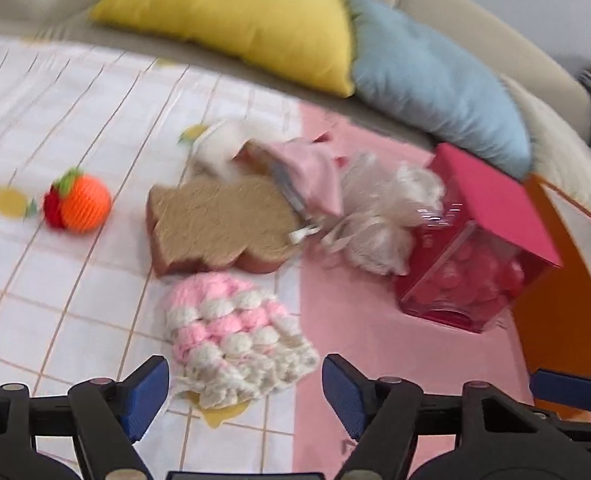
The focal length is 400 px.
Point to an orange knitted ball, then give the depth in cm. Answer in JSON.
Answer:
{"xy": [80, 203], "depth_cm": 26.4}

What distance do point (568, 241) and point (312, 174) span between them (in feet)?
1.005

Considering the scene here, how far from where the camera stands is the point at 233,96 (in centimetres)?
50.5

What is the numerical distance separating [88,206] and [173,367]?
5.29 inches

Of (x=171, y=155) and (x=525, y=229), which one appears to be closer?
(x=525, y=229)

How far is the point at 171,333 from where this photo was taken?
261mm

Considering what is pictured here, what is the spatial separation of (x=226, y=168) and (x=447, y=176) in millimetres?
200

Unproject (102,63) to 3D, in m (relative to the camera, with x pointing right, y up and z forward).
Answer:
(-0.257, 0.251, 0.468)

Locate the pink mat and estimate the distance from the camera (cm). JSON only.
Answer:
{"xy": [394, 355], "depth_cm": 32.7}

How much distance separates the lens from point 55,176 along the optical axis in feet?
1.030

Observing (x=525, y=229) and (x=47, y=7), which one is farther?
(x=47, y=7)

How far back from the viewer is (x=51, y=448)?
177mm

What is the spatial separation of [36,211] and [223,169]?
0.171 m

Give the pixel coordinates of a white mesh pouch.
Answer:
(386,216)

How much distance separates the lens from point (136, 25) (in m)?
0.556

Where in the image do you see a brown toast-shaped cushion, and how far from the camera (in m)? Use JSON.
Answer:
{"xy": [222, 224], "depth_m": 0.299}

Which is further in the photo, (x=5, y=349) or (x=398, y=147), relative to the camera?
(x=398, y=147)

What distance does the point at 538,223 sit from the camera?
13.72 inches

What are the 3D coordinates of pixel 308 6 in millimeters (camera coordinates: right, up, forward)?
(34, 404, 607)

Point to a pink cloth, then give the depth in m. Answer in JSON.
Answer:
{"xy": [311, 173], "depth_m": 0.337}

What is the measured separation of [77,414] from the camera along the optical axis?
7.2 centimetres

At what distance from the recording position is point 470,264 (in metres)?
0.327
